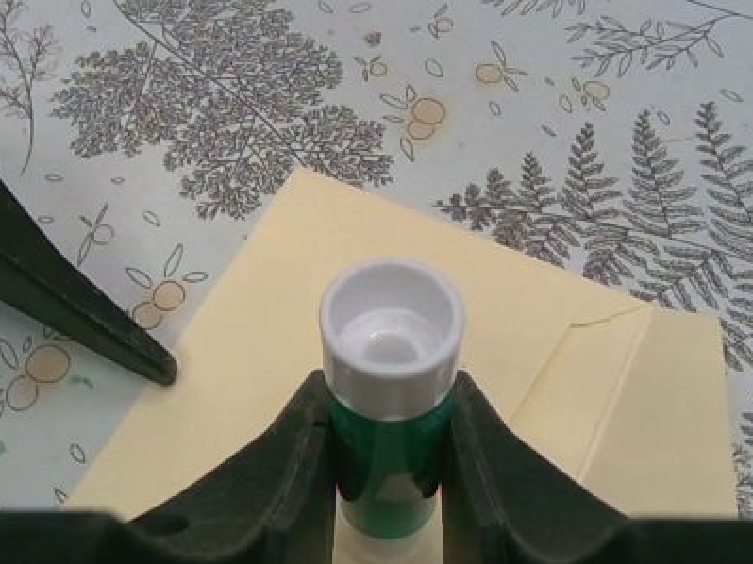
What would you say the width of the small white cap at (391,314) is?
0.018m.
Find the distance between the small white cap at (391,314) and the camera.
(A) 0.191m
(B) 0.103m
B
Looking at this photo, what's the depth of the envelope at (606,380)?
(A) 0.186m
(B) 0.115m
A
